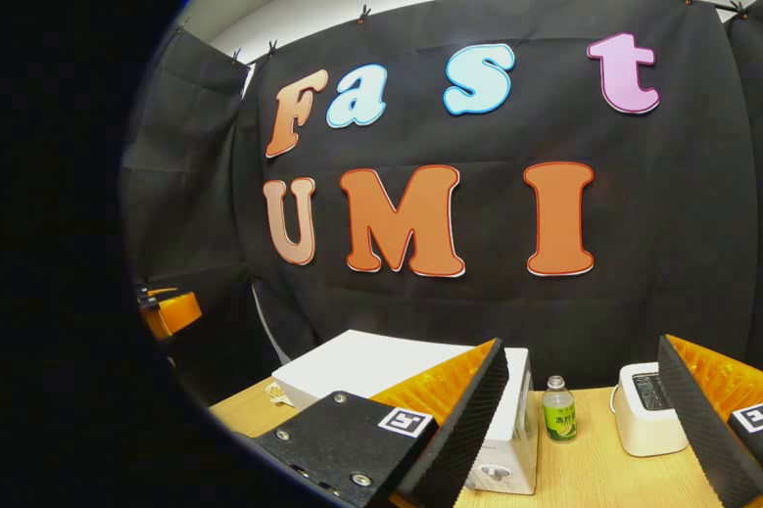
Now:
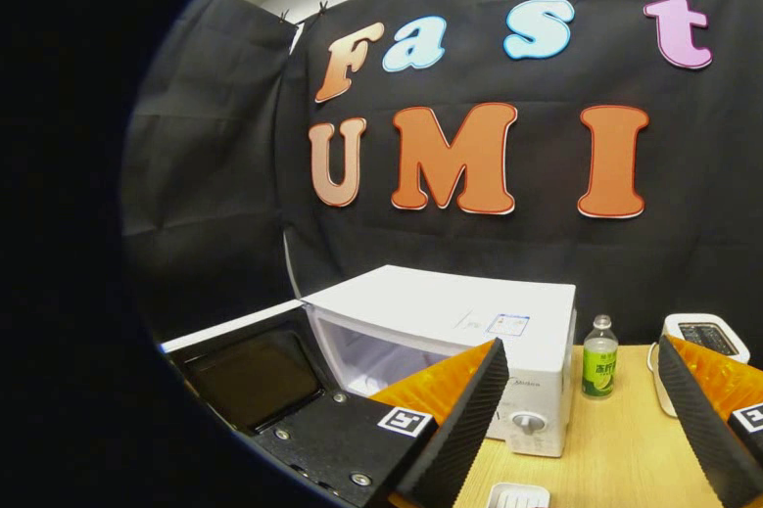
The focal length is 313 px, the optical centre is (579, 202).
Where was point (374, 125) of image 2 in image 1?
[322, 186]
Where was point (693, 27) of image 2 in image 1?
[640, 66]
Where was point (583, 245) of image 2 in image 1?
[537, 301]
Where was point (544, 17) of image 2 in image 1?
[483, 65]
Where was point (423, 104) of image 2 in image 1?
[367, 165]
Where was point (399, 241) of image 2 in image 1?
[360, 299]
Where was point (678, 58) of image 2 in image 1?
[623, 103]
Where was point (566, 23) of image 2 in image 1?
[506, 72]
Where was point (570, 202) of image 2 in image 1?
[519, 262]
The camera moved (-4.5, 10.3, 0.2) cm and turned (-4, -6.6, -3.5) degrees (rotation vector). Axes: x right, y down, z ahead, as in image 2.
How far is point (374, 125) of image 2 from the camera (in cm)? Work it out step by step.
Same point in image 1: (322, 186)
Lens distortion: too large to triangulate
Depth by eye ~ 73.3 cm
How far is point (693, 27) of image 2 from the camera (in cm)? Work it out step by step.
Same point in image 1: (640, 66)
Lens distortion: too large to triangulate
Depth by eye ~ 72.9 cm
